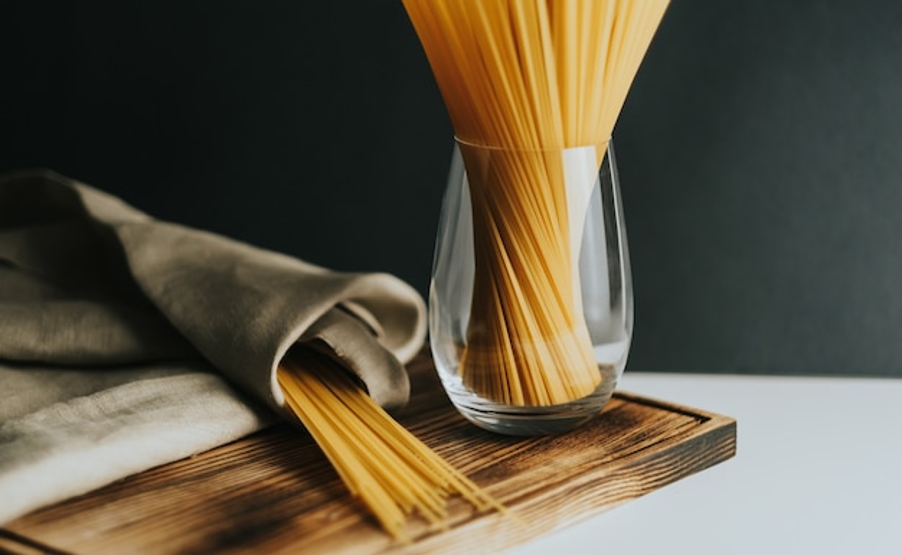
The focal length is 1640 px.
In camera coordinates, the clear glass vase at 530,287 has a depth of 71.8 centimetres.
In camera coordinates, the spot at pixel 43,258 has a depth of 92.3 centimetres.
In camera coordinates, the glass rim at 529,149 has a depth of 70.5 centimetres.
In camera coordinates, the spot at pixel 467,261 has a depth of 72.8 centimetres.
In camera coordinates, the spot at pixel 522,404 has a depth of 73.4 centimetres.
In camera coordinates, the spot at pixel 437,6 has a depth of 69.1 centimetres.
